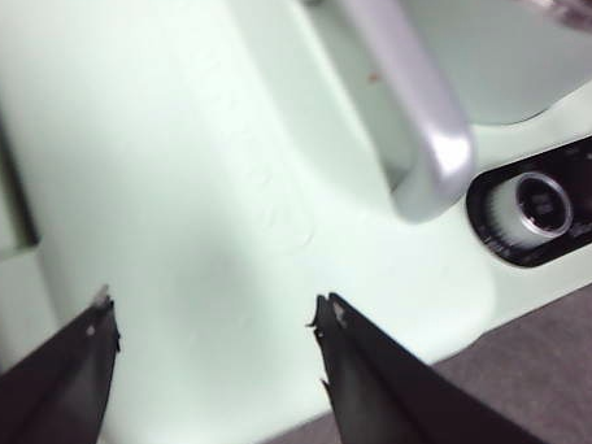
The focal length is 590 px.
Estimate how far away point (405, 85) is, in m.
0.221
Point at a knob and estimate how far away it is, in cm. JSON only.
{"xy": [529, 208], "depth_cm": 27.4}
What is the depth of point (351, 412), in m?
0.099
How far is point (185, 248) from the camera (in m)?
0.212
